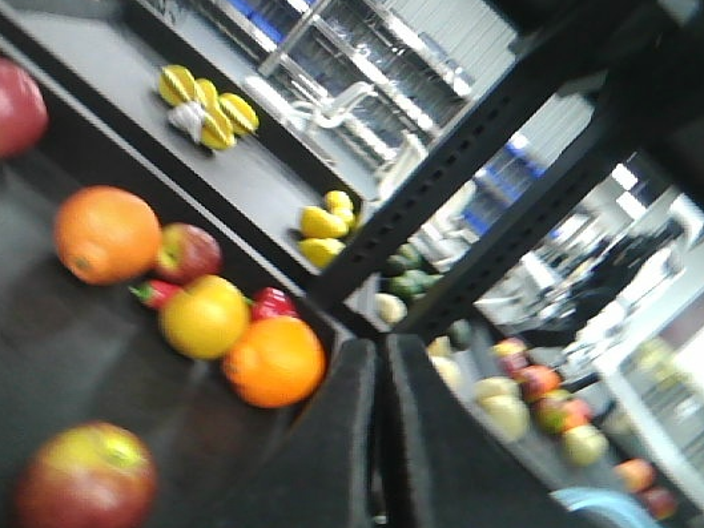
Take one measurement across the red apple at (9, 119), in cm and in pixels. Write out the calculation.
Actual size ≈ 9.3 cm
Edge pixels: (9, 61), (9, 156)
Size in the image = 156 − 61 = 95 px
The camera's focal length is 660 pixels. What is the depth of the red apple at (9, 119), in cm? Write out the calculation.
Distance = focal length × actual size / size in the image = 660 × 9.3 / 95 = 64.6 cm
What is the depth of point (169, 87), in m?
1.275
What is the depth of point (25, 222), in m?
0.638
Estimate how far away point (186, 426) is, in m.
0.579
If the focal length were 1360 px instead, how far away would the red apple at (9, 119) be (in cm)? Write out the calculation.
Distance = focal length × actual size / size in the image = 1360 × 9.3 / 95 = 133.1 cm
